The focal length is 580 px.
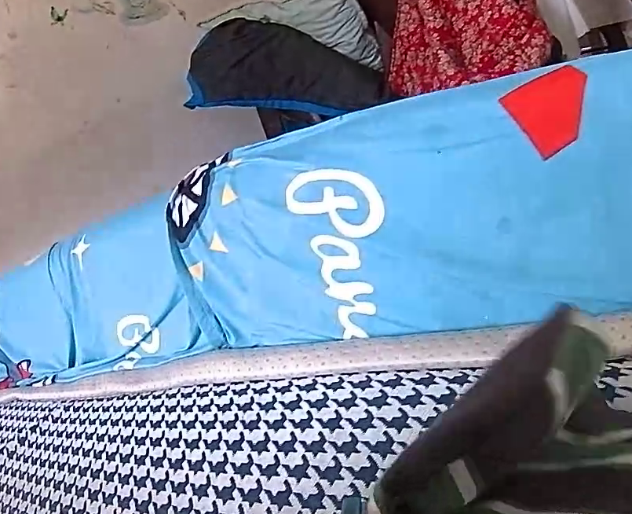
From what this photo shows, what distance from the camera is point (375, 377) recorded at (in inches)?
16.03

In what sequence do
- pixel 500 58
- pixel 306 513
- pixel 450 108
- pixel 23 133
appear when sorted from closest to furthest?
pixel 306 513
pixel 450 108
pixel 500 58
pixel 23 133

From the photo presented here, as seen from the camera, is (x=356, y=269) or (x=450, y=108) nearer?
(x=450, y=108)

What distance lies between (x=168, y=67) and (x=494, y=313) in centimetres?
161.7

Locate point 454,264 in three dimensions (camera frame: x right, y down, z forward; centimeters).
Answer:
(9.5, 0.4, 39.8)

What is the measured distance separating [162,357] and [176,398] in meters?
0.080

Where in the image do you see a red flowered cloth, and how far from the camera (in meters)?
(462,20), 1.197 meters

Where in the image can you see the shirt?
[617, 485]

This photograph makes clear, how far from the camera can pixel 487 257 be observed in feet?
1.260

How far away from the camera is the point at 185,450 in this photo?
424 mm

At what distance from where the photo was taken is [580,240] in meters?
0.345

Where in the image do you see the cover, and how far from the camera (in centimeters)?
(92, 485), 44.0 centimeters

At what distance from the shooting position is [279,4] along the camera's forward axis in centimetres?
145.6

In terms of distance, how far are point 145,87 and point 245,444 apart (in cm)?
152.5

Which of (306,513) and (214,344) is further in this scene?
(214,344)

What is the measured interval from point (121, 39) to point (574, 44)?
4.233 feet

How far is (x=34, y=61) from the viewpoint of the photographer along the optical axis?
4.844 feet

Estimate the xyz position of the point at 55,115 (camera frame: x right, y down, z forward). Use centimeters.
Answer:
(-72.9, -42.3, 151.1)

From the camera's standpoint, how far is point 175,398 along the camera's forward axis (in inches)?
20.69

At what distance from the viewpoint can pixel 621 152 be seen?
0.323 m
